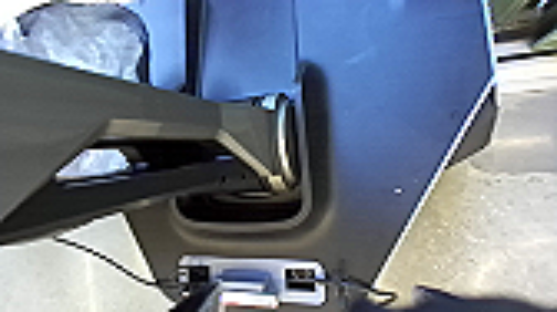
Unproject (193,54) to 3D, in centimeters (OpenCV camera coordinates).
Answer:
(-13.7, -16.6, 48.9)

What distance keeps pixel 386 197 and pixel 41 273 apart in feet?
3.817

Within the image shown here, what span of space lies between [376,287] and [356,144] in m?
0.180

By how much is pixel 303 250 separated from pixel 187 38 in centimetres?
37.3

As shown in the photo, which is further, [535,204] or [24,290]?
[24,290]

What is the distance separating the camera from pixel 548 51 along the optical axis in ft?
1.803

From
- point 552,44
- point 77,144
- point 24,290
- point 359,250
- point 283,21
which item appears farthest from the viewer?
point 24,290

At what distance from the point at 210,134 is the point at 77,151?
0.114 meters

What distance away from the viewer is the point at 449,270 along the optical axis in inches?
24.29

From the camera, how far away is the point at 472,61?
339mm

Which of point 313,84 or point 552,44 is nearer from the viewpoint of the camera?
point 313,84

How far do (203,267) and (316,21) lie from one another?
0.383m

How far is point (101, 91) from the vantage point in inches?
6.18

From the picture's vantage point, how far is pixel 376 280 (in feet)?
1.178

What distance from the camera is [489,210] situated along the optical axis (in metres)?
0.597

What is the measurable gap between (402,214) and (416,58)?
0.616 feet

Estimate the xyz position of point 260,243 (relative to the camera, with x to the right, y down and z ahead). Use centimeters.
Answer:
(-2.3, 12.0, 40.6)

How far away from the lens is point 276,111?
1.081 feet

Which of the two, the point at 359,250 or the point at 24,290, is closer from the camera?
the point at 359,250

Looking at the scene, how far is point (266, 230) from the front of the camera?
400 millimetres

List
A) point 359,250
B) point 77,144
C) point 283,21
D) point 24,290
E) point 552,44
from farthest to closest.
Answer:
point 24,290
point 552,44
point 283,21
point 359,250
point 77,144

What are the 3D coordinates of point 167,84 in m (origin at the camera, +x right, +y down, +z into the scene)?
(-0.178, -0.116, 0.484)

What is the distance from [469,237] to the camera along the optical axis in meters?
0.607
